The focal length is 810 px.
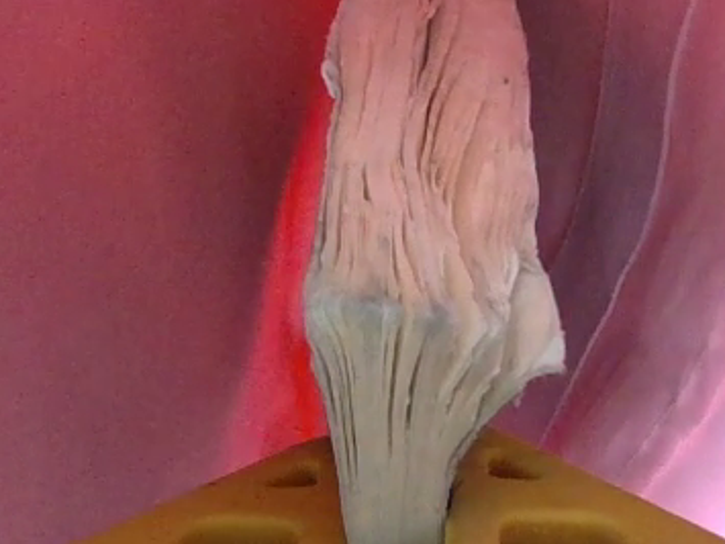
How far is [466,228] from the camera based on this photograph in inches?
2.81

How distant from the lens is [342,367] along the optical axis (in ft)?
0.222

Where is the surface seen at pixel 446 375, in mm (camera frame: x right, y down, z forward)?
(7, 8, 67)

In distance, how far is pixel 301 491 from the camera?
0.256ft

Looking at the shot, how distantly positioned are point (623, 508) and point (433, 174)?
0.034 m

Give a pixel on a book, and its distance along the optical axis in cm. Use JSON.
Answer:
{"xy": [425, 191], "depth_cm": 7.2}

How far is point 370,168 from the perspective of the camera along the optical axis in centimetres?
7.2

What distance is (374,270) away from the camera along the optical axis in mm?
66

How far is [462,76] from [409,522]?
4.2 cm

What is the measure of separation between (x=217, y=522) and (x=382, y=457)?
16 millimetres

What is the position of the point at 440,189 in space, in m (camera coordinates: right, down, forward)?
(0.007, -0.008, 0.072)

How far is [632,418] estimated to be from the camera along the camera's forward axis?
0.139m

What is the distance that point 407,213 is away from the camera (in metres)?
0.069

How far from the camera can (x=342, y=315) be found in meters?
0.065
